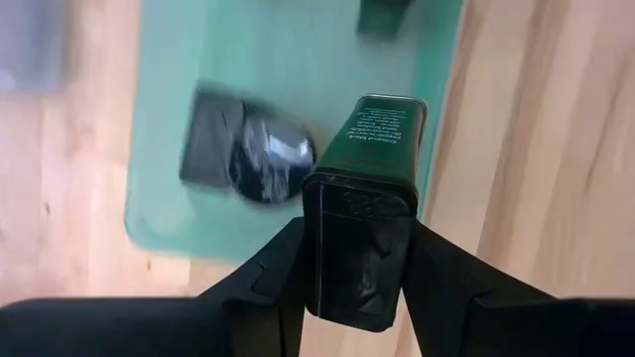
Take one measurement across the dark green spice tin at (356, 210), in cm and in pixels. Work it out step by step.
True span ≈ 2.8 cm
Opposite edges: (304, 205), (412, 216)
Apparent span = √((412 - 304)² + (216 - 205)²) = 109 px
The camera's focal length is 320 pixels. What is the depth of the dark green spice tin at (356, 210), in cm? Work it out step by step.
Distance = focal length × true span / apparent span = 320 × 2.8 / 109 = 8.2 cm
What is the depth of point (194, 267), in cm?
27.6
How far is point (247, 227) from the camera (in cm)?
26.9
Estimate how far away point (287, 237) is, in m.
0.089
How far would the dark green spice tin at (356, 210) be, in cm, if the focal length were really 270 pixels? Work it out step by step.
Distance = focal length × true span / apparent span = 270 × 2.8 / 109 = 6.9 cm
